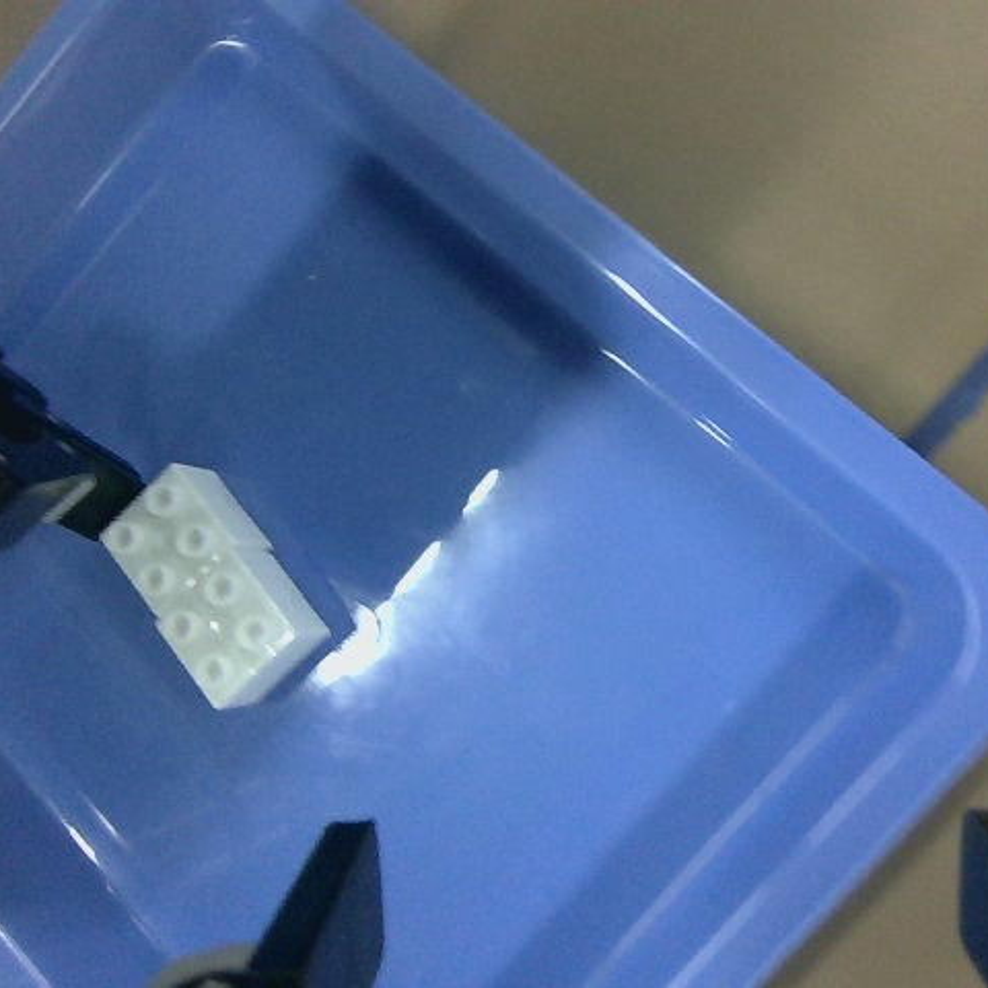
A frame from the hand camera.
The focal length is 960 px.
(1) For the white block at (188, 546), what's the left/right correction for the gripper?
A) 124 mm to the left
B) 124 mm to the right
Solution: A)
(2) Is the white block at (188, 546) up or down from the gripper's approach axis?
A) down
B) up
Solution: B)
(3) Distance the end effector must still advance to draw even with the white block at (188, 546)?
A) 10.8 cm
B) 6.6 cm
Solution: A)
